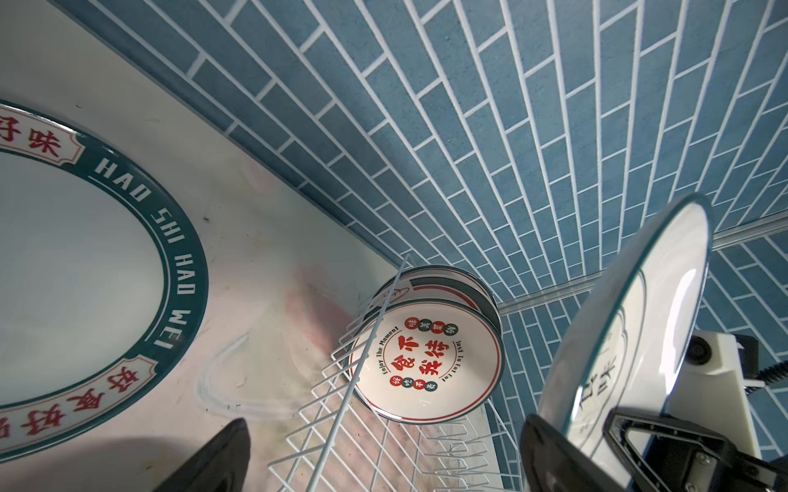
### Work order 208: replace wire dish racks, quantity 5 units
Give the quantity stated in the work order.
5 units

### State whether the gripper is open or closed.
The gripper is open, with its two dark fingertips spread apart.

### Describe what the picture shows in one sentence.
A gripper's view of a pale, marked countertop with decorated dishes, some of them standing in a white wire rack, against a blue tiled wall.

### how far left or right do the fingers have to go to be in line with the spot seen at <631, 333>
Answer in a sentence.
I'd say 5.4 inches right.

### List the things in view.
Decorated dishes, white wire rack, countertop, blue tiles, robotic equipment

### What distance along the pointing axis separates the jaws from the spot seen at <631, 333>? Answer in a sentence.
The spot seen at <631, 333> is 2.3 inches ahead.

